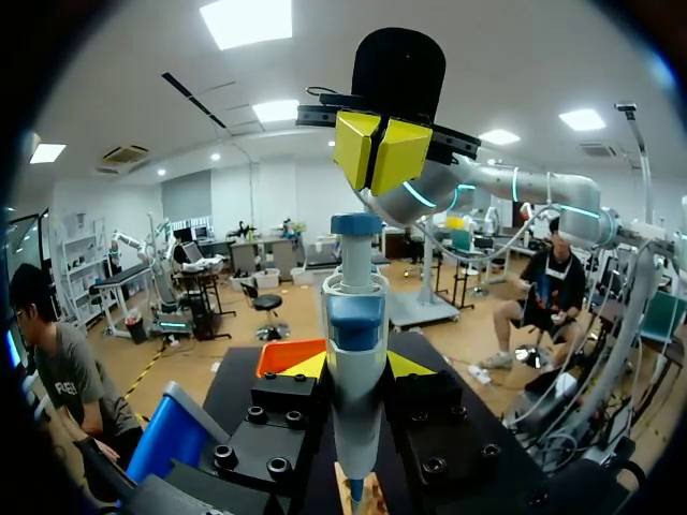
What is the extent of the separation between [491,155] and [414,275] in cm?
335.8

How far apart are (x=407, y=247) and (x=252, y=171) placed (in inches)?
157.03

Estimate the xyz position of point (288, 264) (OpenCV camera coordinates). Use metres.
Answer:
(-1.134, -0.061, 3.811)

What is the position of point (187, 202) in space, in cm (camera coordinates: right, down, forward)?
(-416.1, -164.3, 439.5)

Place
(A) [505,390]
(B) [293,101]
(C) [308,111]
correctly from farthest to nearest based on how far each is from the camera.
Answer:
1. (B) [293,101]
2. (A) [505,390]
3. (C) [308,111]

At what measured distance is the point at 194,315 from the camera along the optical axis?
195.1cm

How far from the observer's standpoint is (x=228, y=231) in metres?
4.79

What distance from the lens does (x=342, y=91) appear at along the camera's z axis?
2090 millimetres

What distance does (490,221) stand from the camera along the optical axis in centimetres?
444.8

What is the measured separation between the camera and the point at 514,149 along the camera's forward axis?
3550 mm

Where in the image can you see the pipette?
(354, 312)

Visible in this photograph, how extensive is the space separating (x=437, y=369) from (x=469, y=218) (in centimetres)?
403.1

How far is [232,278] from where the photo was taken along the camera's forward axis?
3.35m

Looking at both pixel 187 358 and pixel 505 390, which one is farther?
pixel 187 358

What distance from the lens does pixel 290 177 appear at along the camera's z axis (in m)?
4.63

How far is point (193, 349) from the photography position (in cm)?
177.4

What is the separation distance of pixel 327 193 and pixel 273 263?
216.8 cm

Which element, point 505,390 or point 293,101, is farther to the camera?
point 293,101
